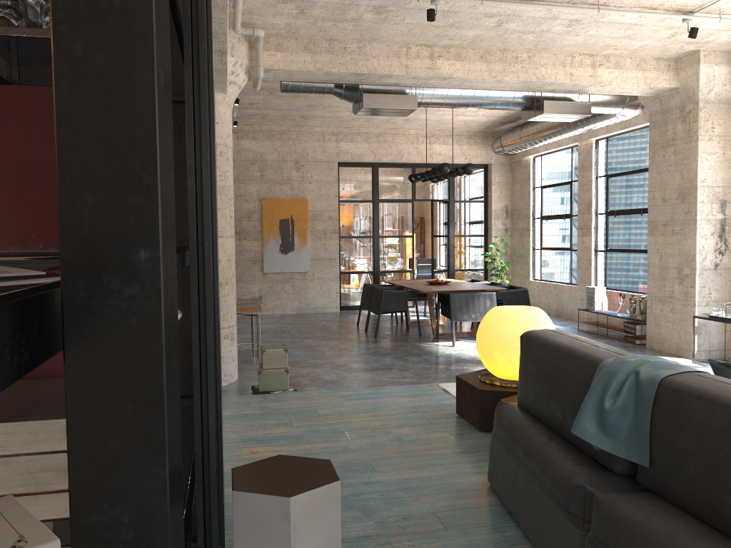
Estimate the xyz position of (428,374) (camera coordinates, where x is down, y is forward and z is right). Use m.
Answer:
(1.12, 7.06, 0.70)

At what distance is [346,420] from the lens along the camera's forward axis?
3.72 metres

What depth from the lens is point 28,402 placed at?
1339 mm

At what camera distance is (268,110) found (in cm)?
1119

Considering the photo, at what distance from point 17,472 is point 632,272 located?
32.6 feet

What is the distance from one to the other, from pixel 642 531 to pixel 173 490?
1.56m

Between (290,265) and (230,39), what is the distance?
6953 millimetres

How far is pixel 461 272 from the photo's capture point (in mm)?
13973

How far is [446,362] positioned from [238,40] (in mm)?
4320

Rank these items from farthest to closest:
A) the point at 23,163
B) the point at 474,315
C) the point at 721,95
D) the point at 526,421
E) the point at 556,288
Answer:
the point at 556,288 > the point at 474,315 > the point at 721,95 > the point at 526,421 > the point at 23,163

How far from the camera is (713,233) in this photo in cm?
768

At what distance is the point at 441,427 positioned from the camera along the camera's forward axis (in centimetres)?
357

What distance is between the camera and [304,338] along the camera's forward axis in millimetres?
9694

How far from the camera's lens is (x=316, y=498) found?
5.99 feet

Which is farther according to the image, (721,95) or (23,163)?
(721,95)

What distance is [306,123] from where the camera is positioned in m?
12.5

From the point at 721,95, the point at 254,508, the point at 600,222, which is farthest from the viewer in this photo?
the point at 600,222

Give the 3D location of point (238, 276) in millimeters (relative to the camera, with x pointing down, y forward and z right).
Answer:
(50, 12698, -2556)

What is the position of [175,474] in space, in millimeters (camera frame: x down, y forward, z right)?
(96, 303, -91)

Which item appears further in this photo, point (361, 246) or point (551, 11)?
point (361, 246)

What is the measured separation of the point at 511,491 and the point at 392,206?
11386 millimetres

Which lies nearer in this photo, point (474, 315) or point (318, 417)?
point (318, 417)

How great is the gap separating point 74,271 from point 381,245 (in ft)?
43.7
